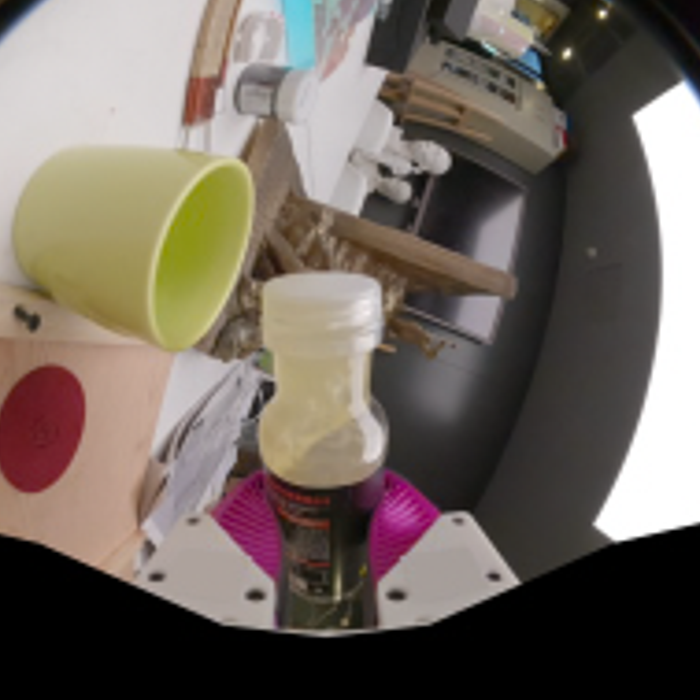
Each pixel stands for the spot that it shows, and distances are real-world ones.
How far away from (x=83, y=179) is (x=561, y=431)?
2.744 metres

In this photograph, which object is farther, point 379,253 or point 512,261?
point 512,261

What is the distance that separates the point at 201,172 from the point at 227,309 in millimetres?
259

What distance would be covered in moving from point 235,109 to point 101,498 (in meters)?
0.375

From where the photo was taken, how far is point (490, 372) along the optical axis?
2.576 metres

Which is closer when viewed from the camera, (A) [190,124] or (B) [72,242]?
(B) [72,242]

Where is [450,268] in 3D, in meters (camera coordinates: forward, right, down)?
(0.442, 0.146, -0.116)

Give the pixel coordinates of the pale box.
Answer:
(24, 412)

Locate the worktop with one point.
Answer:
[61,79]

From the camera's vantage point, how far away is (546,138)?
206.1 centimetres

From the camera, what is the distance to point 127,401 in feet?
0.763

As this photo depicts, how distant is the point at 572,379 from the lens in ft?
6.956

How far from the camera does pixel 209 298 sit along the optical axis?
13.8 cm

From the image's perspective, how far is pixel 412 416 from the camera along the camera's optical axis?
2541mm

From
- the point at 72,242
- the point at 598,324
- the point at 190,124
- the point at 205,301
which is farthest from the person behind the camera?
the point at 598,324

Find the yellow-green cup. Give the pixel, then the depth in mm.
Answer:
(142, 235), 73 mm

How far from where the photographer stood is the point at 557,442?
2.061 m

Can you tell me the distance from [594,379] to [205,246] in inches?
102.12

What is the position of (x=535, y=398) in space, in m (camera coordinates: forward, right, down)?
(2.524, 1.659, 0.434)

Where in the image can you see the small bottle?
[316,394]

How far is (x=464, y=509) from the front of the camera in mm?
2697
